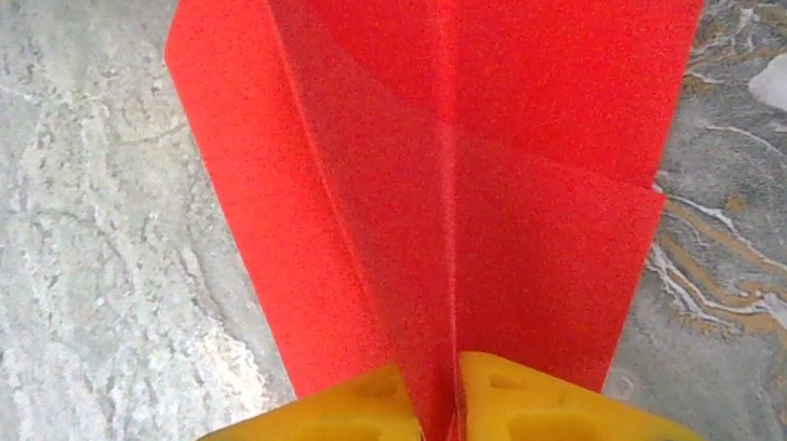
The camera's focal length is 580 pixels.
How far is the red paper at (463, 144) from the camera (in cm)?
10.9
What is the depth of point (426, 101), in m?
0.102
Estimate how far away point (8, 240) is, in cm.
11.8
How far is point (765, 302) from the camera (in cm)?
9.0
